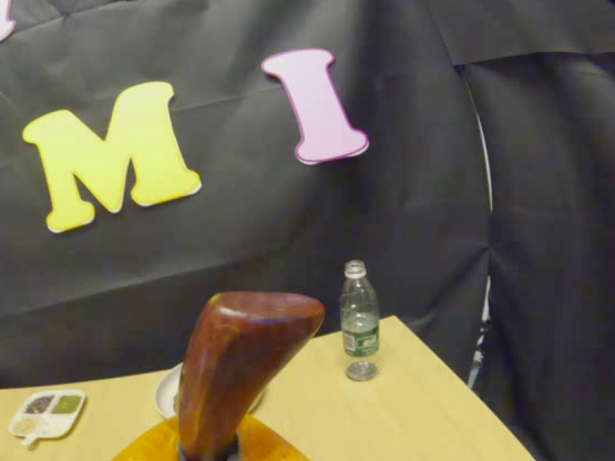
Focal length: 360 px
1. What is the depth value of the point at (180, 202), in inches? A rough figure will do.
Approximately 28 in.
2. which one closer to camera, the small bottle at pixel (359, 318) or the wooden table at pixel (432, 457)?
Closer: the wooden table
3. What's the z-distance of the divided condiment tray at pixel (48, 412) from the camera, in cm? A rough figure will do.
Looks like 46 cm.
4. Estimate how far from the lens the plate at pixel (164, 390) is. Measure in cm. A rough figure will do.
54 cm from the camera.
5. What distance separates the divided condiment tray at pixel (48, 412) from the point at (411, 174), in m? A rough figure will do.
Estimated: 1.01 m.
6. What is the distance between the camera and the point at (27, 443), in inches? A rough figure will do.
Roughly 14 in from the viewpoint.
